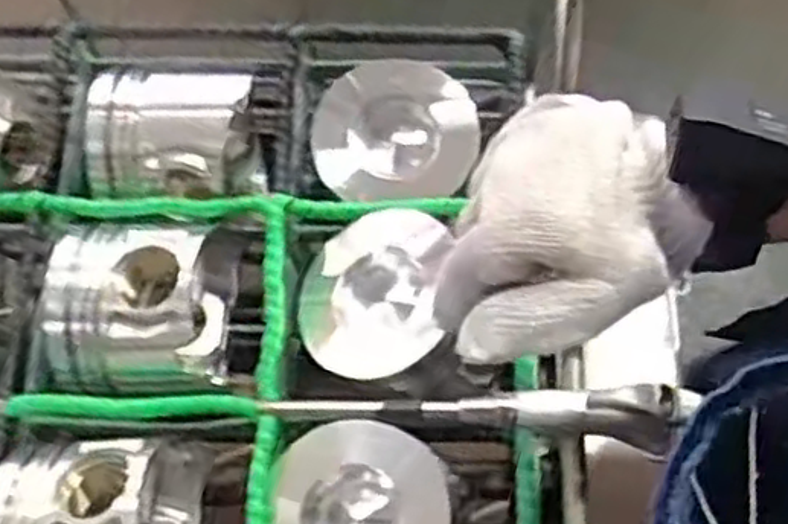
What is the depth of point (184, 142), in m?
0.634
